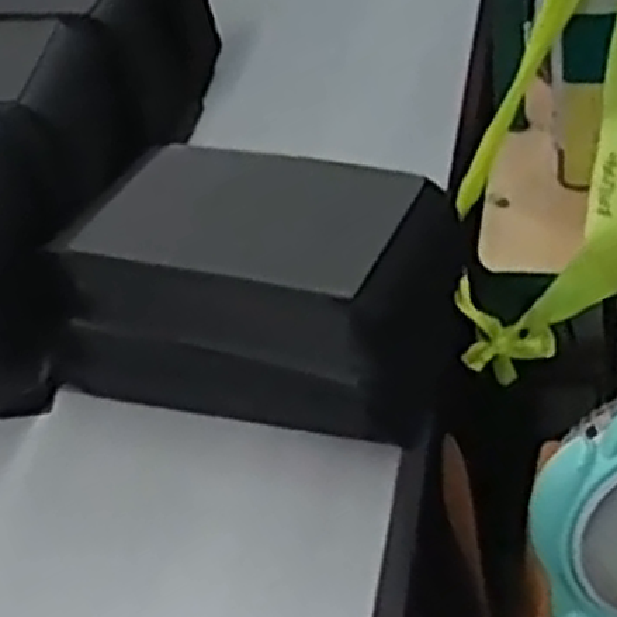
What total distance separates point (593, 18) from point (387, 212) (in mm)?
253

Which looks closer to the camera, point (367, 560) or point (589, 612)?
point (367, 560)

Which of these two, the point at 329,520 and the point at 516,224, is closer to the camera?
the point at 329,520

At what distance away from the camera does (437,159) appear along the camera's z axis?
1054 millimetres

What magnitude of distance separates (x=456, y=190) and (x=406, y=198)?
0.717ft

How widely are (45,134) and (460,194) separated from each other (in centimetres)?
35.6

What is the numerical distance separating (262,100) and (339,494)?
847 millimetres

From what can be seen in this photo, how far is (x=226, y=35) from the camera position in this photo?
1671 millimetres

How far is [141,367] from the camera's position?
82.1cm

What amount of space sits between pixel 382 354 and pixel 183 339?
14.4cm

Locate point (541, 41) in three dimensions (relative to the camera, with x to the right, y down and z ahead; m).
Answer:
(0.188, -0.215, 0.876)

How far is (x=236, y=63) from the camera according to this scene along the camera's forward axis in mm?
1625

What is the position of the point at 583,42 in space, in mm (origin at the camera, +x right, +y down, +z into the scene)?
(219, -211, 861)

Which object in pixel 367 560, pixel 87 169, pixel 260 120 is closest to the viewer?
pixel 367 560

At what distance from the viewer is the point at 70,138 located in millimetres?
888

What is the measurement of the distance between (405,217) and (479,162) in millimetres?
223

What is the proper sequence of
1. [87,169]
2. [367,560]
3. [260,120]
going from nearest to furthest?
[367,560] → [87,169] → [260,120]

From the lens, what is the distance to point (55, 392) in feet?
2.775

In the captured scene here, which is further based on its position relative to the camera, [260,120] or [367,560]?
[260,120]

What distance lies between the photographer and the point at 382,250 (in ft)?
2.421

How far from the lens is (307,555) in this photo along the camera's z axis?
0.684m

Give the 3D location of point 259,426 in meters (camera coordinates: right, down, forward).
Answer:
(-0.034, 0.082, 0.774)

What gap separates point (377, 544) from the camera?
686mm
